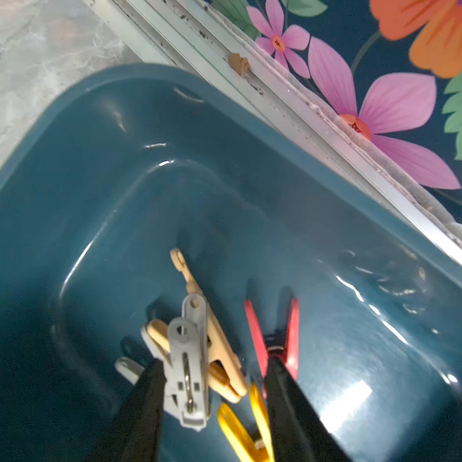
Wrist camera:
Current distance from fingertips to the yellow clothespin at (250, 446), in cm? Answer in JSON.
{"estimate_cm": 7.1}
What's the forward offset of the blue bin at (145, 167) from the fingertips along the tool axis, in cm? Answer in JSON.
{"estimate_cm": 8.8}
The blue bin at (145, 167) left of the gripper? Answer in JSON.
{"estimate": true}
